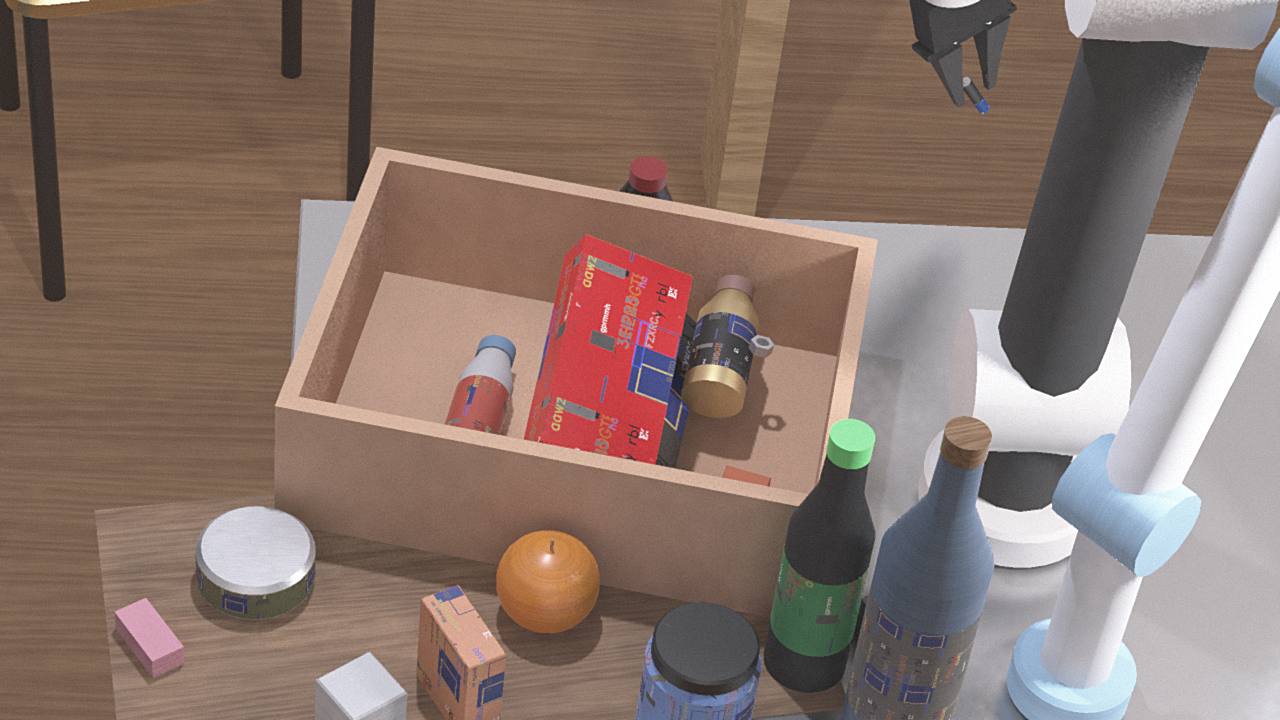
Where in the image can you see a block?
(149,637)

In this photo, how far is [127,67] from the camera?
145.19 inches

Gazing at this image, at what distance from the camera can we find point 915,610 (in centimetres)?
177.1

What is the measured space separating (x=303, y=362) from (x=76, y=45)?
74.30 inches

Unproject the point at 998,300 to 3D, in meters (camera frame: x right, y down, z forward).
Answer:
(0.299, -0.050, 2.259)

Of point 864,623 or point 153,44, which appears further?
point 153,44

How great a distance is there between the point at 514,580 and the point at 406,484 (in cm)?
11.1

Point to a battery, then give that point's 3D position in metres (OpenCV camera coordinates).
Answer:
[975, 96], at (0.283, -0.223, 2.291)

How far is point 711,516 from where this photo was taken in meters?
1.918

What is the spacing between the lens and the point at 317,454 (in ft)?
6.379

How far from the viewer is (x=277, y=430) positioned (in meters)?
1.934

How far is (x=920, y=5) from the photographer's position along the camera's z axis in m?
2.196

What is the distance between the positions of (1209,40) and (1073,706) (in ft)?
1.624

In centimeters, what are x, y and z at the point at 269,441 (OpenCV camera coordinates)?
(-43.8, 9.6, 320.5)

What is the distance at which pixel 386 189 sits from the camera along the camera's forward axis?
2138 mm

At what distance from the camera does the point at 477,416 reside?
203.5 cm

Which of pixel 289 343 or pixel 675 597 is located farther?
pixel 289 343

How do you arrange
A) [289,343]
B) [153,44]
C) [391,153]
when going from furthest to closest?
[153,44] > [289,343] > [391,153]

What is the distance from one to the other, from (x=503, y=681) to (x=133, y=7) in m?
1.454
